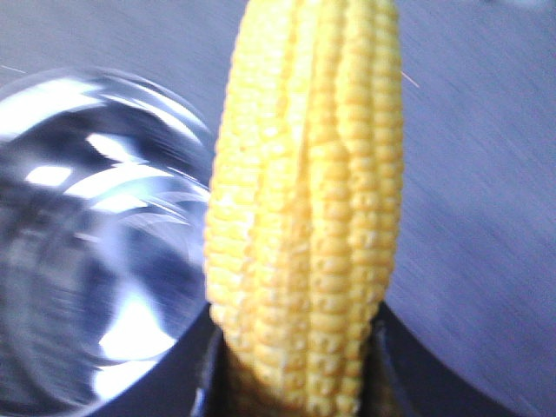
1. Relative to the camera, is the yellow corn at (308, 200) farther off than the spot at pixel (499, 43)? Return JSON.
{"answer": false}
